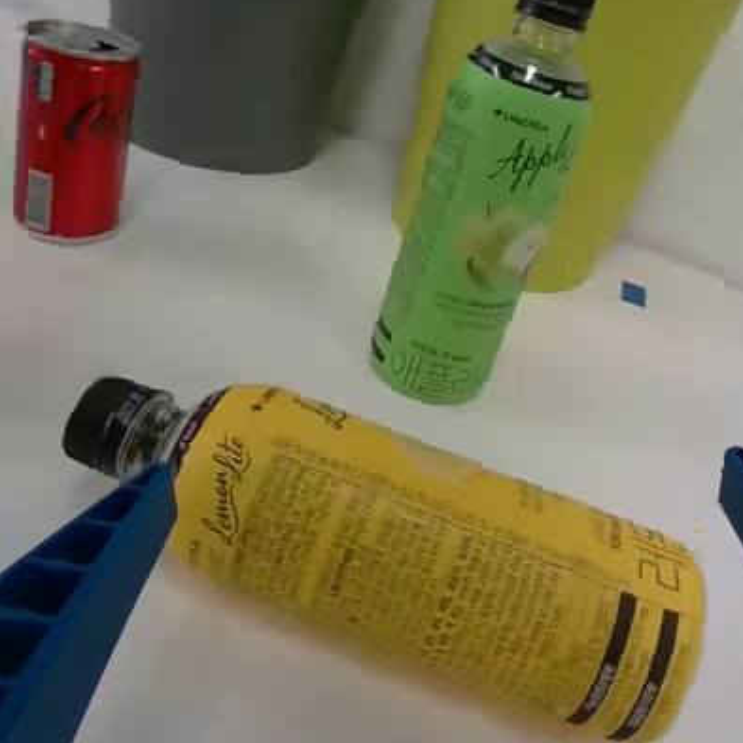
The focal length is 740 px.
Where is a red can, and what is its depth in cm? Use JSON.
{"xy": [74, 112], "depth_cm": 35.7}
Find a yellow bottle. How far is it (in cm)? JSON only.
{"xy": [309, 511], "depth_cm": 21.6}
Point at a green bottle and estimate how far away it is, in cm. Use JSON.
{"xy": [507, 140], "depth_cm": 30.4}
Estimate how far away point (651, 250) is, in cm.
66.2
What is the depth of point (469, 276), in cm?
33.3
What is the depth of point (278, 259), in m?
0.449
